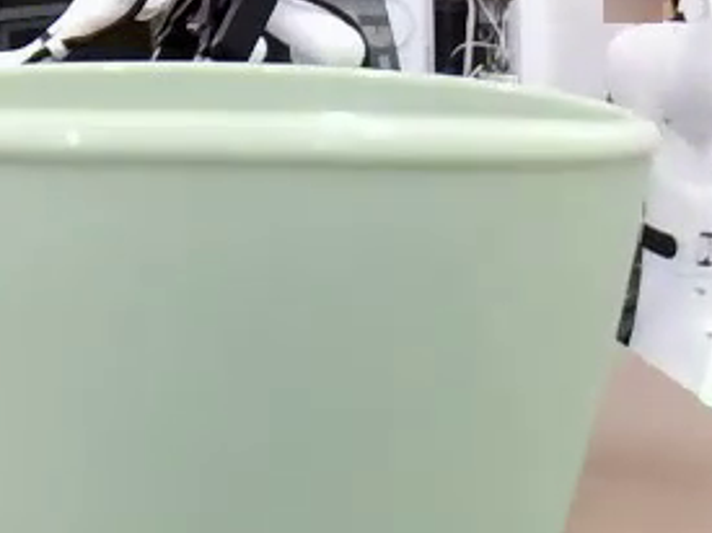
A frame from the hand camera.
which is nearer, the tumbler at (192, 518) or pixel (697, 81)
the tumbler at (192, 518)
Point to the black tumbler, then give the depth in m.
not in view
